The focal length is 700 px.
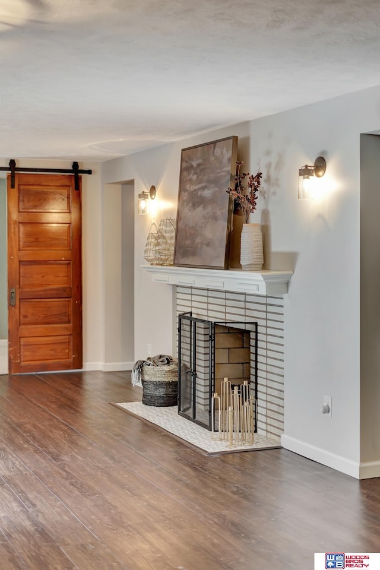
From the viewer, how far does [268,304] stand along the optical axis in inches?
198

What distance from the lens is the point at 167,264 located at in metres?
6.25

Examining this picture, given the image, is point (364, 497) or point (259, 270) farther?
point (259, 270)

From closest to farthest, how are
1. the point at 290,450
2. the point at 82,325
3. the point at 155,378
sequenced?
the point at 290,450 < the point at 155,378 < the point at 82,325

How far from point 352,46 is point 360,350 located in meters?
1.79

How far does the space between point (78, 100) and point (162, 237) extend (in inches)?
81.0

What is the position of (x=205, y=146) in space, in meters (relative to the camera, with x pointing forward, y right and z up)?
(5.61, 0.13, 1.12)

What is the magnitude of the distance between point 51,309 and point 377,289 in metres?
4.55

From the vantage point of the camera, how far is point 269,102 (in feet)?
14.6

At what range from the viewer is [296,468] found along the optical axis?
14.3ft

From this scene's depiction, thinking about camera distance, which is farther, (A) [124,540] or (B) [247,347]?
(B) [247,347]

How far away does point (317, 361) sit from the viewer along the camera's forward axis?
4.51 metres

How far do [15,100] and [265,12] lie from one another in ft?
7.43

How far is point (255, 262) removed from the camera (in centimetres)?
491

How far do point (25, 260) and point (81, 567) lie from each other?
17.1ft

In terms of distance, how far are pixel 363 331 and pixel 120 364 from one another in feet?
14.3

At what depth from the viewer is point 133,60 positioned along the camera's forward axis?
3.41 metres

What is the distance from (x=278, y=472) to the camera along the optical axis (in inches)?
168

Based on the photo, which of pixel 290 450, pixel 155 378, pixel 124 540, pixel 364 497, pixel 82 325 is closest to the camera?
pixel 124 540

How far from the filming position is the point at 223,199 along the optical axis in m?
5.29

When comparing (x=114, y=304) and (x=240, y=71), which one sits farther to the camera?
(x=114, y=304)

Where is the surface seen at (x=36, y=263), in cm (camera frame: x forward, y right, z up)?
(779, -172, 24)

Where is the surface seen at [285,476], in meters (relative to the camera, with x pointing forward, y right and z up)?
(4.20, 0.58, -1.16)
